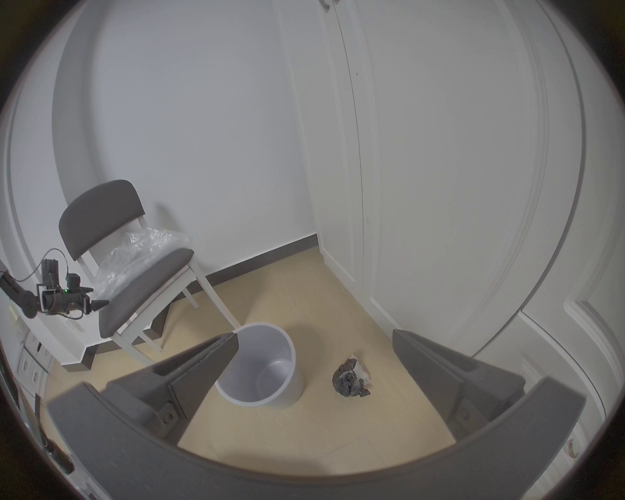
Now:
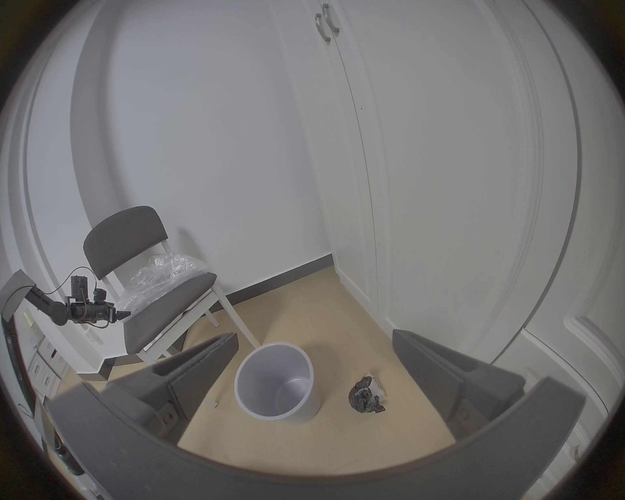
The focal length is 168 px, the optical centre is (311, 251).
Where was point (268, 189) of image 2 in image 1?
[253, 163]
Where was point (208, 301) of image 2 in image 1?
[185, 279]
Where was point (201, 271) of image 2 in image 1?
[177, 246]
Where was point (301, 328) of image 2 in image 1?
[283, 309]
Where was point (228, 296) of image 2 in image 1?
[207, 276]
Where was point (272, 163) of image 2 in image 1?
[258, 136]
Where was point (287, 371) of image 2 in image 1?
[269, 353]
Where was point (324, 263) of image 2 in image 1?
[309, 243]
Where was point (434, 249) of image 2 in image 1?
[428, 225]
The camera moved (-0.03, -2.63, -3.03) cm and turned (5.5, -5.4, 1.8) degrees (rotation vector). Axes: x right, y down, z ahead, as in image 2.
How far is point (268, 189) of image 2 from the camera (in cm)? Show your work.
Match in image 1: (253, 163)
Lens distortion: too large to triangulate
Depth ≈ 87.2 cm
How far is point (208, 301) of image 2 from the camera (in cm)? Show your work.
Match in image 1: (185, 279)
Lens distortion: too large to triangulate
Depth ≈ 51.8 cm
